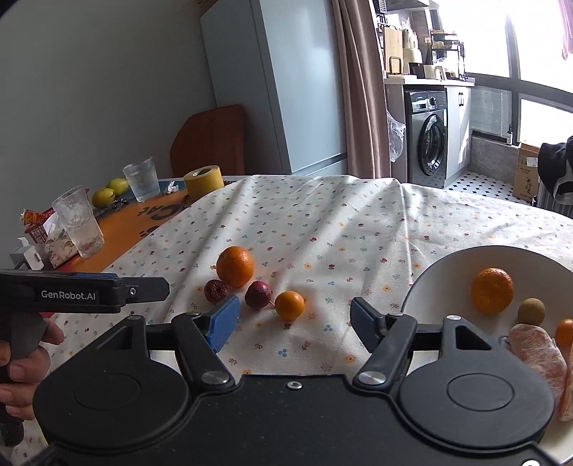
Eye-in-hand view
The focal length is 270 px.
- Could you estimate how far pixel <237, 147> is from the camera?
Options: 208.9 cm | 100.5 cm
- 100.5 cm
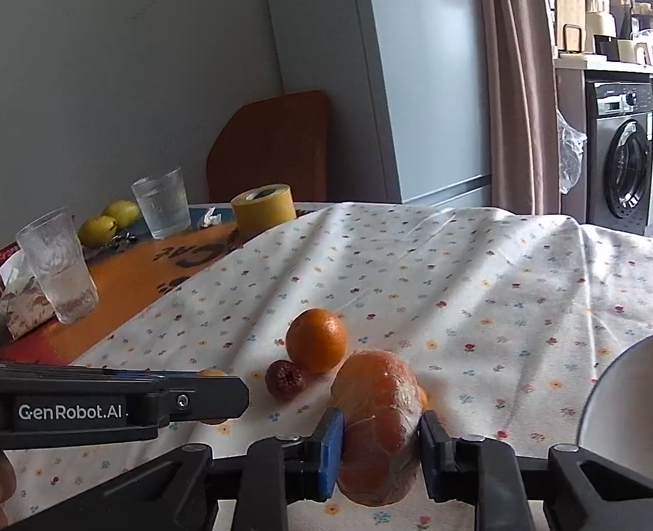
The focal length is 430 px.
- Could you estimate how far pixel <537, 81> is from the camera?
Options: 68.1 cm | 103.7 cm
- 103.7 cm
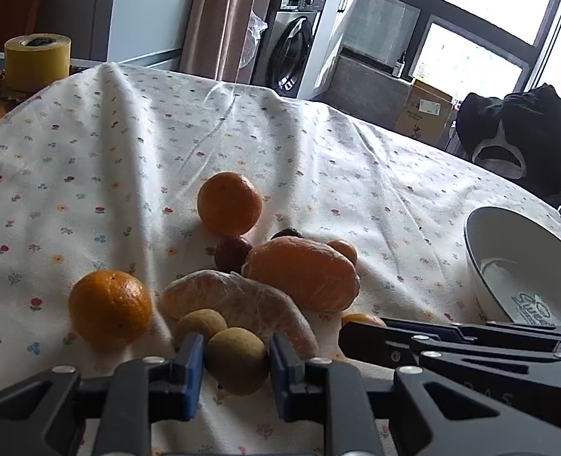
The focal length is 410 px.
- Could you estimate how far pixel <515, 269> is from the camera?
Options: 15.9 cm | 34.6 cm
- 34.6 cm
